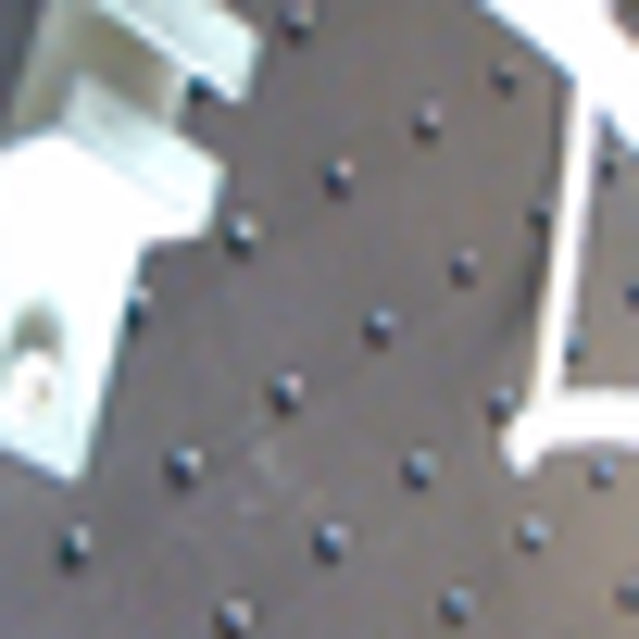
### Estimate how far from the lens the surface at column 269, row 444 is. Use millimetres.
That's 254 millimetres.

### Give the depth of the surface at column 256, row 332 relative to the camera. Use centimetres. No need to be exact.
Roughly 25 centimetres from the viewpoint.

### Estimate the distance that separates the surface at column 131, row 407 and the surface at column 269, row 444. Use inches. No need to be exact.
Approximately 1 inch.

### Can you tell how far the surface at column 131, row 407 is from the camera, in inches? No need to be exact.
The surface at column 131, row 407 sits about 9 inches away.

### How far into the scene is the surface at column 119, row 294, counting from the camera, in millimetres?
233 millimetres from the camera.

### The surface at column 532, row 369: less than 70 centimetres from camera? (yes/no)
yes

